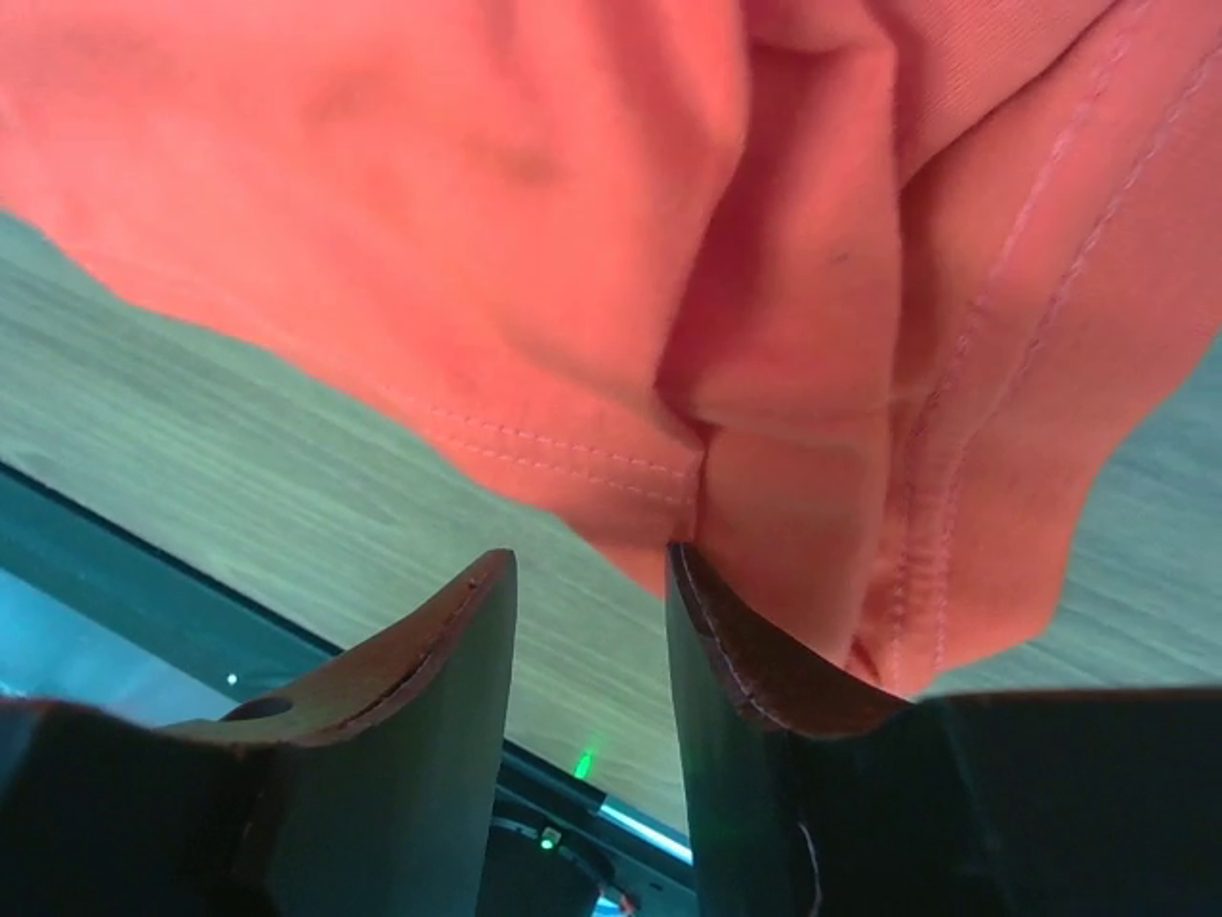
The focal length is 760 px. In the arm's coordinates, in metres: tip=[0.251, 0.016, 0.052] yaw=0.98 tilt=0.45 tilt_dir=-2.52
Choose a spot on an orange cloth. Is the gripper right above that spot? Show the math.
Orange cloth: at (808, 287)
Going straight down, the gripper lands at: (614, 520)
Gap right in the image ≈ 0.031 m
Gap up in the image ≈ 0.061 m
Image right, in the arm's axes = (cos(yaw), sin(yaw)) = (cos(0.98), sin(0.98)) = (0.557, 0.830)
Image up, in the arm's axes = (-sin(yaw), cos(yaw)) = (-0.830, 0.557)
Move = gap right × image right + gap up × image up = 0.031 × (0.557, 0.830) + 0.061 × (-0.830, 0.557) = (-0.033, 0.060) m
New position = tip + move = (0.251, 0.016) + (-0.033, 0.060) = (0.218, 0.076) m
Distance to move = √((-0.033)² + 0.060²) = 0.068 m
Lined up (within 0.02 m)? 0.068 ≥ 0.02, so no
